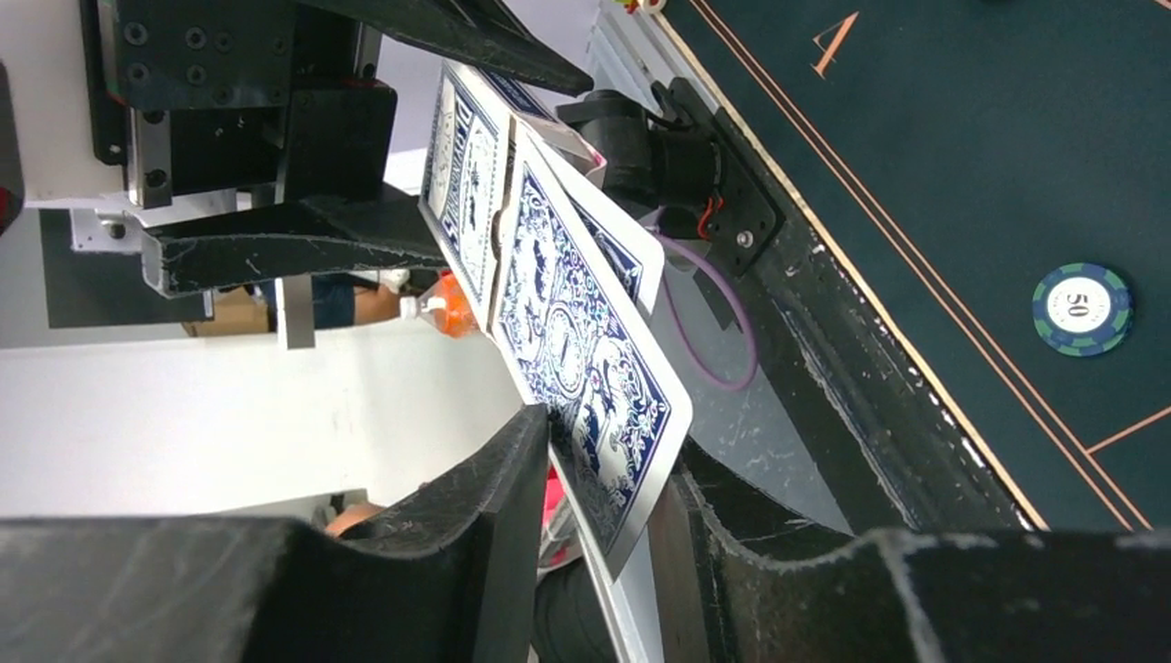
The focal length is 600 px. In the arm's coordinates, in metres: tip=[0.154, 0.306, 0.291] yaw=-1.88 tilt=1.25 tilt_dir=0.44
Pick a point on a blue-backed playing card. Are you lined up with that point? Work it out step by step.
Blue-backed playing card: pixel (583, 355)
Where the gripper would land if lowered straight down: (1137, 386)
Gap right in the picture ≈ 0.017 m (measured parallel to the ground, though from here the point appears left of the landing spot)
Gap up in the picture ≈ 0.023 m
Picture right, in the arm's axes = (cos(yaw), sin(yaw)) = (cos(-1.88), sin(-1.88)) = (-0.304, -0.953)
Picture up, in the arm's axes = (-sin(yaw), cos(yaw)) = (0.953, -0.304)
Move = gap right × picture right + gap up × picture up = 0.017 × (-0.304, -0.953) + 0.023 × (0.953, -0.304) = (0.017, -0.023) m
New position = tip + move = (0.154, 0.306) + (0.017, -0.023) = (0.171, 0.283) m
Length of the move = √(0.017² + (-0.023)²) = 0.029 m
Lined up (within 0.02 m)? 0.029 ≥ 0.02, so no
